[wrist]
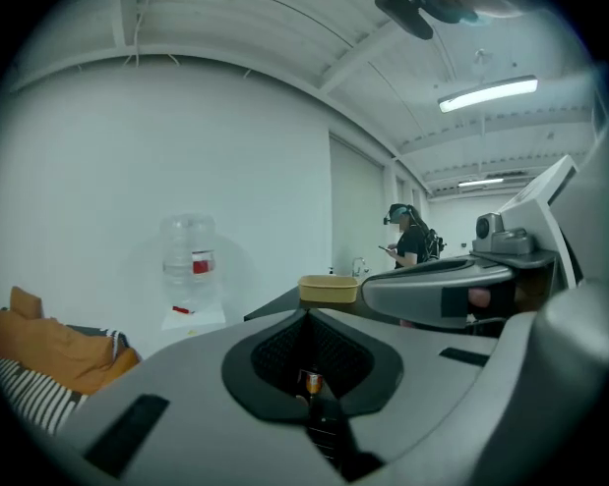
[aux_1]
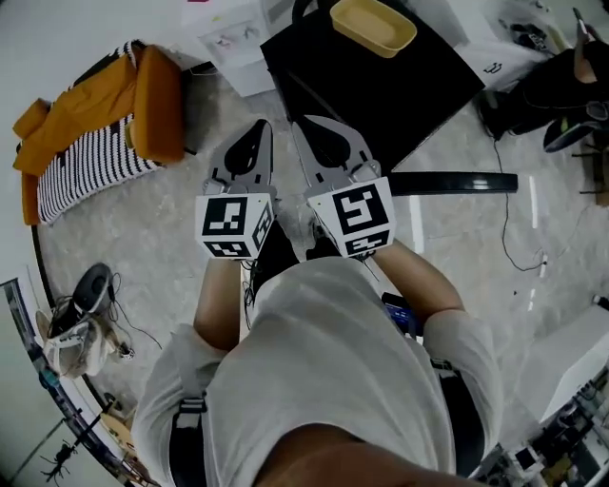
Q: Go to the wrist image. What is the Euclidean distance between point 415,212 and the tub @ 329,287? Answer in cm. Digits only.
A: 121.9
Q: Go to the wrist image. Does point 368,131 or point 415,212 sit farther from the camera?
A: point 368,131
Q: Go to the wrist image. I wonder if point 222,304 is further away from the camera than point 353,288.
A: Yes.
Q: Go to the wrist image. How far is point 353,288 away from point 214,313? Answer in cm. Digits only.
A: 65.8
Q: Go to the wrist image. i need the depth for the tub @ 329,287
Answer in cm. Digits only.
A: 37.1
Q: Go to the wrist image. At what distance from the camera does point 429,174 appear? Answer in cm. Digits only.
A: 286.7
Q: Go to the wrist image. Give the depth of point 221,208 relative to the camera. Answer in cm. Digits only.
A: 84.2
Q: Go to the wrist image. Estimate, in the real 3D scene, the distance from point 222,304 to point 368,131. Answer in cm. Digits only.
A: 247.3
